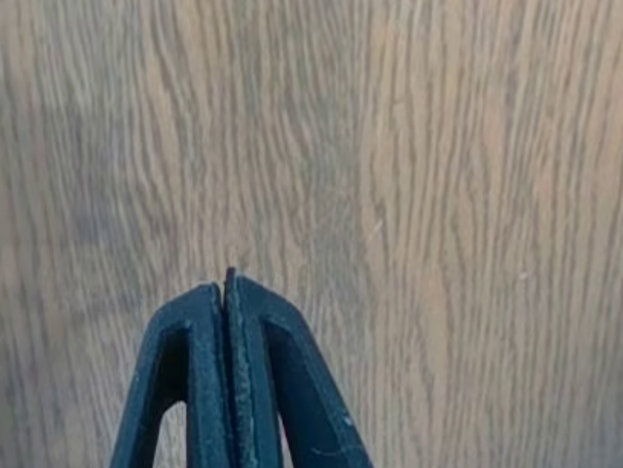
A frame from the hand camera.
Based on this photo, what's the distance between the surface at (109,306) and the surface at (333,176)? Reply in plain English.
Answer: Close to 11.3cm.
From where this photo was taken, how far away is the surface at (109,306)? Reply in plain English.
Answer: Roughly 43.1cm from the viewpoint.
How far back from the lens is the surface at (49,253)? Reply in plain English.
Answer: 41.8cm from the camera.
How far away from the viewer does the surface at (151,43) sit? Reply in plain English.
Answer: The camera is 39.7cm from the surface at (151,43).
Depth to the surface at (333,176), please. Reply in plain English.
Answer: 42.9cm.
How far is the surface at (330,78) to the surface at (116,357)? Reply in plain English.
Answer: approx 15.3cm
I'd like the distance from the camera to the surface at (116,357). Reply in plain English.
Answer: 43.9cm from the camera.
